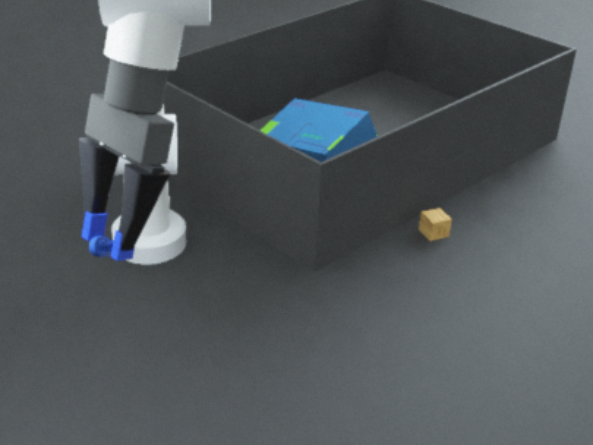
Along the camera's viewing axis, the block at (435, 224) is one hundred twenty-seven centimetres out.
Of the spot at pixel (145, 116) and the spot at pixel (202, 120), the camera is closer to the spot at pixel (145, 116).
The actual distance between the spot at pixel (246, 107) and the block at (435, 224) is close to forty-five centimetres.
